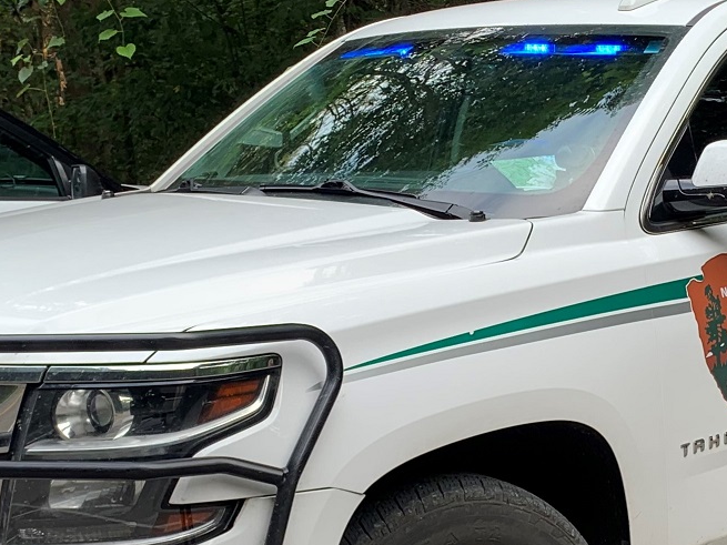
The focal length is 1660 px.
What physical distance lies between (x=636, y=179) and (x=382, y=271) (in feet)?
2.77

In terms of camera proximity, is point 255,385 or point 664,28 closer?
point 255,385

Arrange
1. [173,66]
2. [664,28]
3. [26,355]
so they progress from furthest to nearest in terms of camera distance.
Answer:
1. [173,66]
2. [664,28]
3. [26,355]

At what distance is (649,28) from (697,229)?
2.13ft

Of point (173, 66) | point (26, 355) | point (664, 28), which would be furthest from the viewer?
point (173, 66)

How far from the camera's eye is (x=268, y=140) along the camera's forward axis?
16.5 ft

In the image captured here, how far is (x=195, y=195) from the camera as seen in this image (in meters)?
4.69

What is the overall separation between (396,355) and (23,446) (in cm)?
79

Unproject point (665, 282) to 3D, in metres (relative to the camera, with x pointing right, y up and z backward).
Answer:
(0.73, -0.02, -4.02)

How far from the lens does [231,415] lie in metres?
3.20

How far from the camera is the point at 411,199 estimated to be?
13.8ft

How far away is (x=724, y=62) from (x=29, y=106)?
9565mm

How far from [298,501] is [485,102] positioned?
163cm

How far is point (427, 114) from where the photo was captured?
4.63 metres

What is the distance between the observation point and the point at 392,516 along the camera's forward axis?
11.4 feet

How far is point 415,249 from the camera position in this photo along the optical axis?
3.71m

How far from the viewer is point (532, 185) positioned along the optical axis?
415cm

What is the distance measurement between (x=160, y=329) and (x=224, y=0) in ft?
28.5

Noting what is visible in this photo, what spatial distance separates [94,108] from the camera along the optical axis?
1207cm

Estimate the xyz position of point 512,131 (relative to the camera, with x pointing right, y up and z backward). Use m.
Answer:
(0.39, 0.37, -4.38)

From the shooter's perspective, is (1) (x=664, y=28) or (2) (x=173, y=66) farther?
(2) (x=173, y=66)

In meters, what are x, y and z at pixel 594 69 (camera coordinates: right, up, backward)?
(0.62, 0.54, -4.47)
